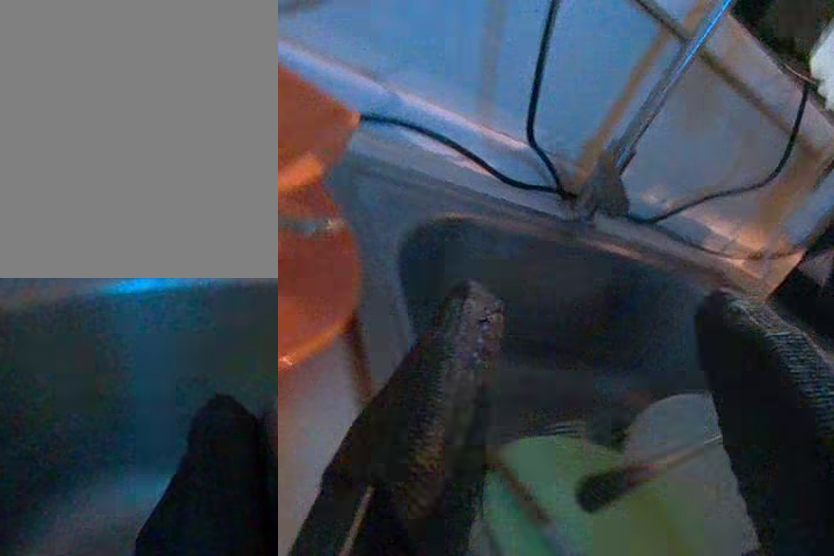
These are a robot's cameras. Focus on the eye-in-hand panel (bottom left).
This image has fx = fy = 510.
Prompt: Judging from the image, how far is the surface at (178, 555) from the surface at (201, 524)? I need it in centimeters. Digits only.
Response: 0.5

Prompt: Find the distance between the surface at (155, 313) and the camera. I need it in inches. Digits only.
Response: 11.6

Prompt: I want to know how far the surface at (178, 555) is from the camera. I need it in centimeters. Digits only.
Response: 6.2

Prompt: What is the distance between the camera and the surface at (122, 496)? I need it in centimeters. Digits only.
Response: 34.8

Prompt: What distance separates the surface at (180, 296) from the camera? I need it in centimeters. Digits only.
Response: 28.8

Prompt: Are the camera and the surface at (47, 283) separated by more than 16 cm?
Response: Yes.

